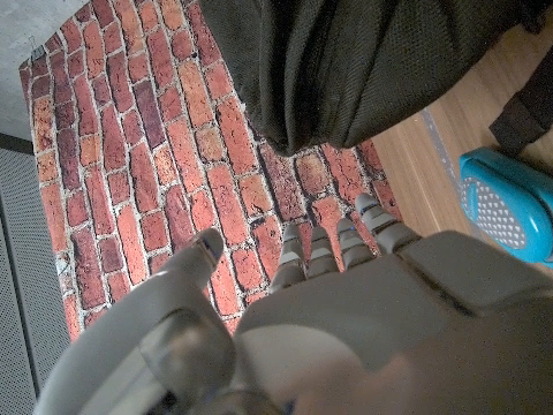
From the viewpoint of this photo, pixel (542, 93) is 143 mm away.
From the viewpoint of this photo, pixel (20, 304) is 1151 mm away.
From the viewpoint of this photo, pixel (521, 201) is 147 mm away.
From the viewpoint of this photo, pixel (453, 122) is 239 mm away.
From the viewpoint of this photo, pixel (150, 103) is 710 mm away.
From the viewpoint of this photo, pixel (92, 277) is 662 mm away.
